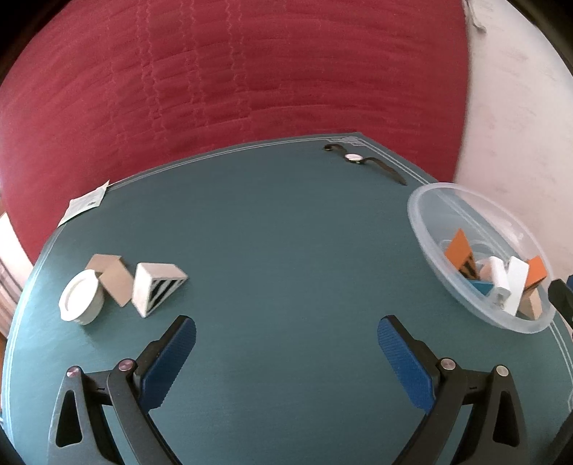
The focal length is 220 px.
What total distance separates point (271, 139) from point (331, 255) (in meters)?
0.384

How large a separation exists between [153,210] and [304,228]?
226mm

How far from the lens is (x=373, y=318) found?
151mm

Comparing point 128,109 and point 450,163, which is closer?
point 128,109

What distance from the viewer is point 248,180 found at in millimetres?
331

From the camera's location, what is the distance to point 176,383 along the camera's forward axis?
11.6cm

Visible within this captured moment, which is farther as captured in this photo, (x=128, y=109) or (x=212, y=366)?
(x=128, y=109)

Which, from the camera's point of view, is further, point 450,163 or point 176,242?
point 450,163

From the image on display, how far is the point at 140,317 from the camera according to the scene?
15.7 cm

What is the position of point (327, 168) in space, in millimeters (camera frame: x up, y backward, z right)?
(106, -352, 66)

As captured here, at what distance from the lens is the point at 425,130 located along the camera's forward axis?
56.2cm

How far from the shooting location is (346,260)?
19.8 centimetres

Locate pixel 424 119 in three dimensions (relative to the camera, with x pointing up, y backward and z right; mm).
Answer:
(366, -538, 426)

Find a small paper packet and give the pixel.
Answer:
[84,204]

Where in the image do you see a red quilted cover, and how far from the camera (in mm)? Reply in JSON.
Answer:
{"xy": [233, 77], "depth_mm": 394}

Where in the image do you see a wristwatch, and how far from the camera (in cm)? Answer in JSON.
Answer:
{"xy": [354, 157], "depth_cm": 37.0}

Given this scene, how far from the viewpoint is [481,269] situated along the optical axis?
0.546 ft

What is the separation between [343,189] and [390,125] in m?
0.404

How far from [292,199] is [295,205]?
0.044 feet

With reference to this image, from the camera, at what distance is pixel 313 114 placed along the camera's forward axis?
0.484 m
